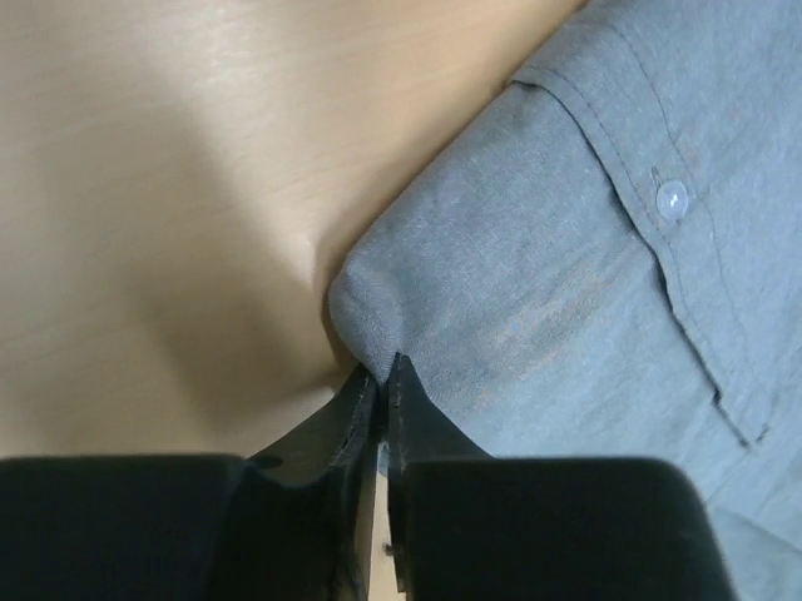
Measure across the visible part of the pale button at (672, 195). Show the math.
Actual size: about 1.4 cm
Opposite edges: (672, 180), (672, 220)
Size in the image = 220 - 180 = 40 px
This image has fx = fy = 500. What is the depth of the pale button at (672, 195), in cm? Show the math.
Distance = focal length * actual size / size in the image = 500 * 1.4 / 40 = 17.5 cm
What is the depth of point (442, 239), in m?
0.139
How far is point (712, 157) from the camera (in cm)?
17.4
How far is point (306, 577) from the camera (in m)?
0.061
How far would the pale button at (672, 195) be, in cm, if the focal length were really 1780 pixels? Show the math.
Distance = focal length * actual size / size in the image = 1780 * 1.4 / 40 = 62.3 cm
